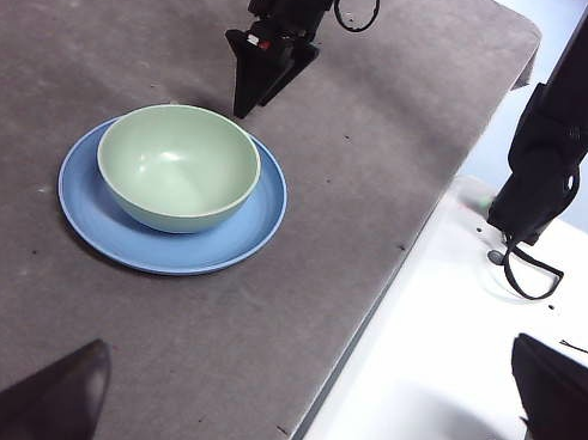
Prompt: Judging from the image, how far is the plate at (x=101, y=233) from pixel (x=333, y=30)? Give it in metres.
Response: Somewhere around 0.474 m.

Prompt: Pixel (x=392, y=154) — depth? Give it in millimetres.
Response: Pixel (x=392, y=154) sits about 633 mm away.

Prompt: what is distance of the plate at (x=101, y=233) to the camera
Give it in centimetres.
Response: 47.4 cm from the camera.

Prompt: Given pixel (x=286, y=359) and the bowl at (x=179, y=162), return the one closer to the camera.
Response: That would be pixel (x=286, y=359).

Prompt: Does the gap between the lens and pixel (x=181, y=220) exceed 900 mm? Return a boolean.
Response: False

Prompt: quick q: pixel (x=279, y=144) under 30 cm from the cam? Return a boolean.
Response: False

